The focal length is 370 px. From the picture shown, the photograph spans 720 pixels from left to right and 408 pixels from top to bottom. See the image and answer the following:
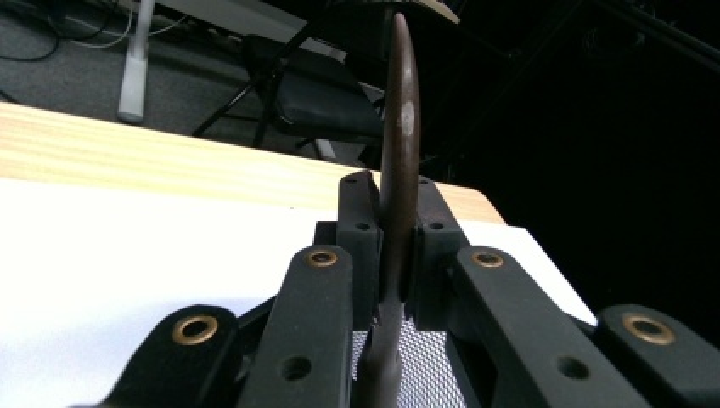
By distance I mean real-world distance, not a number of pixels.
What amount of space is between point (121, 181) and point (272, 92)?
2.130ft

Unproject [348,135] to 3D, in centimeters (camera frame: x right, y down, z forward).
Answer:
(-3.0, -19.0, 102.1)

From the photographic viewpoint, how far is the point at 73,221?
0.220m

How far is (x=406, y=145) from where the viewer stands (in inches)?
3.29

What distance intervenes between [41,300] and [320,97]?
2.895 ft

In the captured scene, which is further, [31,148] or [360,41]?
[360,41]

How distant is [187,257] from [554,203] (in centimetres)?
118.8

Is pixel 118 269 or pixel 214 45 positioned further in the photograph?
pixel 214 45

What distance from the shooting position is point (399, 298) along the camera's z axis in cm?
9.3

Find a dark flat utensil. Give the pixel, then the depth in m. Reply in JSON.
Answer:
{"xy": [399, 135], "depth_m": 0.083}

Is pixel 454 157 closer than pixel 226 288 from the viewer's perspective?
No

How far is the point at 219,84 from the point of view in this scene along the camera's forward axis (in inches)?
62.01

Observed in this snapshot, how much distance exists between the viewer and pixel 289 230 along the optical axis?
307mm

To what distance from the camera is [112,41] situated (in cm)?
137.4

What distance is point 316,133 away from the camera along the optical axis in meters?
0.961

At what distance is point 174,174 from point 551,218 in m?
1.166

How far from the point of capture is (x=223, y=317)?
61mm

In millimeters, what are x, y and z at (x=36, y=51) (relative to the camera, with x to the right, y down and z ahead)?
(-1028, -484, 1165)
